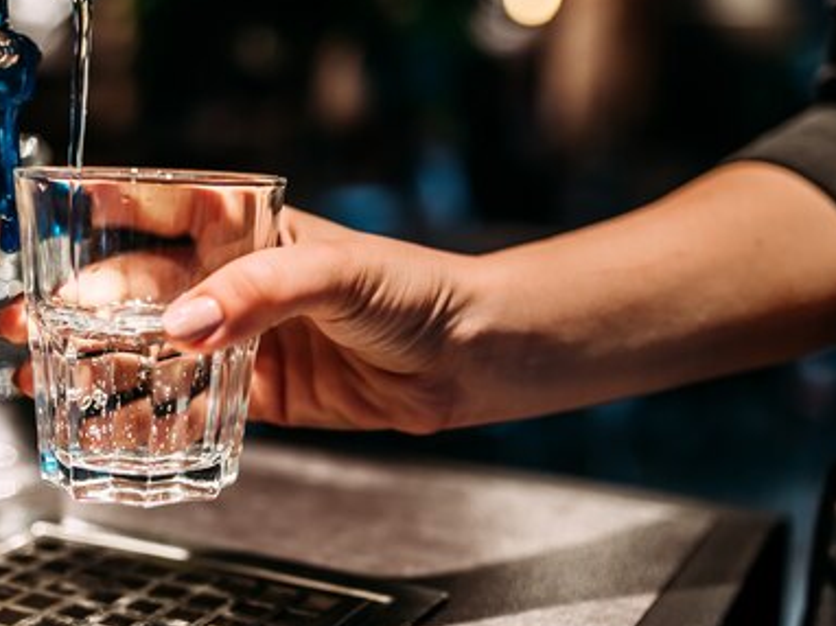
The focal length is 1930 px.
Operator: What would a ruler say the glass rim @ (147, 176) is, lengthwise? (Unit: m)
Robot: 0.084
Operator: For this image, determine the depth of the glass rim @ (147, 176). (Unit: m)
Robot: 0.599
